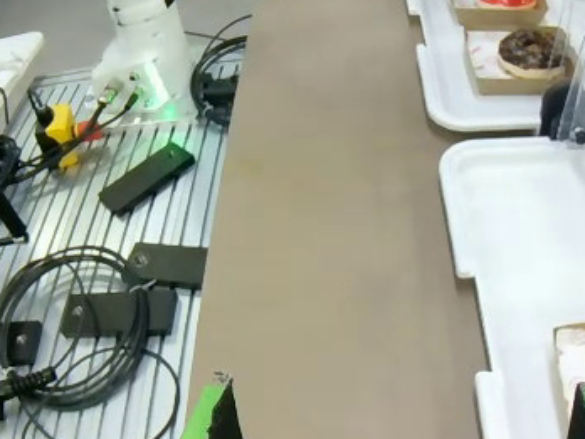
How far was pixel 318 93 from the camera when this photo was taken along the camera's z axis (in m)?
0.774

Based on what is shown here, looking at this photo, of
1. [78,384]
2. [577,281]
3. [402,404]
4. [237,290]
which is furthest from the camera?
[78,384]

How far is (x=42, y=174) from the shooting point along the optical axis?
0.981m

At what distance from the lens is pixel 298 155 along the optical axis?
695mm

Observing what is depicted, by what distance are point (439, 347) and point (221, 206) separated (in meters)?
0.284

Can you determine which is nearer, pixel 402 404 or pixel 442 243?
pixel 402 404

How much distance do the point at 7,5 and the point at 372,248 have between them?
3.865 metres

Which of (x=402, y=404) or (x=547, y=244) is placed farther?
(x=547, y=244)

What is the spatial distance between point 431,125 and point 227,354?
0.360 m

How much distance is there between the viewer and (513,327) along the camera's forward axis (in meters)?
0.493

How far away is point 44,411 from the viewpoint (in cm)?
67.3

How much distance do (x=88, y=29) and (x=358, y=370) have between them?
3.030m

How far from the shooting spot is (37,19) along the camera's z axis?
328.9 centimetres

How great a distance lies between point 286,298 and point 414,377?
0.142 m

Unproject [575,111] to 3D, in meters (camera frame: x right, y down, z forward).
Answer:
(0.290, -0.114, 0.578)

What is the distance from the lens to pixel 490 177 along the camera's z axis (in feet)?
2.011

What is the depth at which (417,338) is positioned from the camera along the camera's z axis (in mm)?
510

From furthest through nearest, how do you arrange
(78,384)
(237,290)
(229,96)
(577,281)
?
1. (229,96)
2. (78,384)
3. (237,290)
4. (577,281)

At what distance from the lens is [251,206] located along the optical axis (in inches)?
25.65

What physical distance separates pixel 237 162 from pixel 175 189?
0.237 meters

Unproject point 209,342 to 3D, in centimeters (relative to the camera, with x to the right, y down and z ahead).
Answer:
(-7.6, 11.0, 54.1)

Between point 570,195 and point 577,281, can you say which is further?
point 570,195

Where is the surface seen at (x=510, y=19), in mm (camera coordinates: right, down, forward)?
(309, -293, 814)
